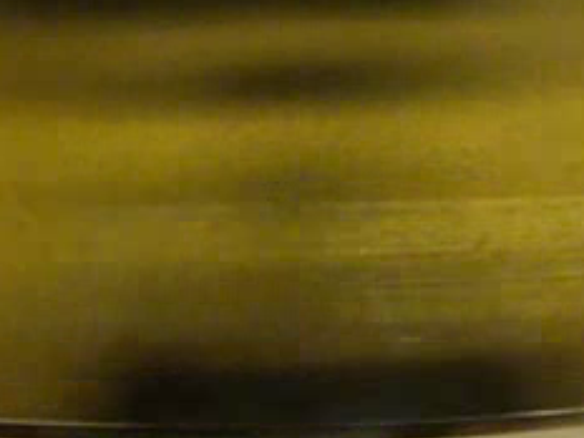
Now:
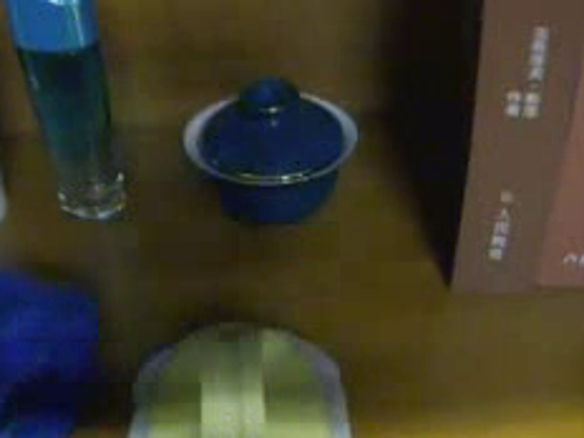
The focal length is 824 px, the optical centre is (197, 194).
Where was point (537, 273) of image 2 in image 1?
out of view
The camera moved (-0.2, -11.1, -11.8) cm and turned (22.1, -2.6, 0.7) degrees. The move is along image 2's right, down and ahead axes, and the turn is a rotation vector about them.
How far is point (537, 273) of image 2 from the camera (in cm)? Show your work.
Match in image 1: out of view, so can't triangulate
Estimated depth: about 31.8 cm
